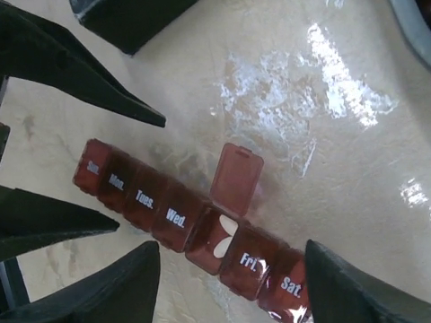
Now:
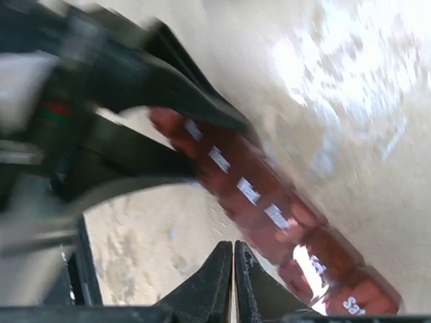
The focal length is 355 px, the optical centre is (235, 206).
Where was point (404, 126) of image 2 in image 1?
[314, 145]
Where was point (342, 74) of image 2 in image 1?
[257, 112]
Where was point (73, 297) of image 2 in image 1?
out of view
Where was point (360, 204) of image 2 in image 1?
[291, 217]
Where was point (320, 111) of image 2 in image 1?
[243, 145]
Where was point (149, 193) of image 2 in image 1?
[90, 249]
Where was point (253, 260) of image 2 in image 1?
on the gripper
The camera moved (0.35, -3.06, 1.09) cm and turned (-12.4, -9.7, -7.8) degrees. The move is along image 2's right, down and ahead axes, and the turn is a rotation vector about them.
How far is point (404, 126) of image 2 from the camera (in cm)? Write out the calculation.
Match in image 1: (314, 145)
Lens distortion: small
With the camera's turn undone = (314, 145) rotated by (12.4, 9.7, 7.8) degrees = (402, 73)
Disparity in y = 73 − 126 = -53 px
Pixels from centre = 73 − 206 = -133 px
Depth = (focal length × move down − pixels from centre × move ahead) ÷ disparity = (355 × (-3.06) − (-133) × 1.09) ÷ (-53) = (-1086.3 − (-144.97)) ÷ (-53) = -941.33 ÷ (-53) = 17.8 cm
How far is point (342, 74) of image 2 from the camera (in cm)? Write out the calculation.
Match in image 1: (257, 112)
Lens distortion: small
With the camera's turn undone = (257, 112) rotated by (12.4, 9.7, 7.8) degrees = (343, 28)
Disparity in y = 28 − 74 = -46 px
Pixels from centre = 28 − 206 = -178 px
Depth = (focal length × move down − pixels from centre × move ahead) ÷ disparity = (355 × (-3.06) − (-178) × 1.09) ÷ (-46) = (-1086.3 − (-194.02)) ÷ (-46) = -892.28 ÷ (-46) = 19.4 cm
